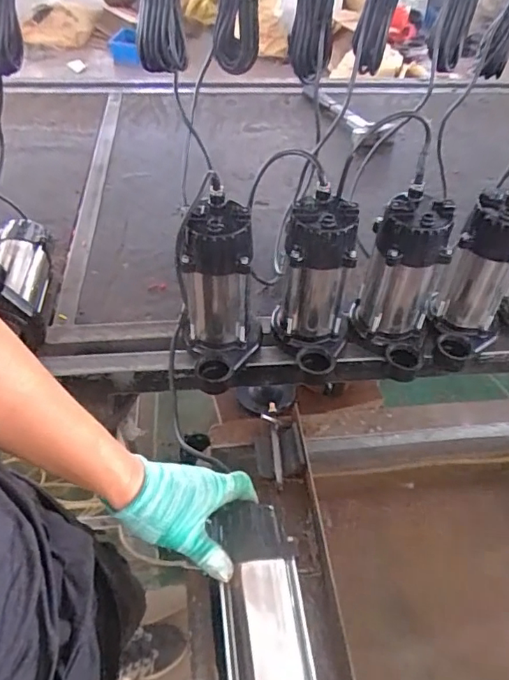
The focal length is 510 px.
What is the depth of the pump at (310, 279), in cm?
72.5
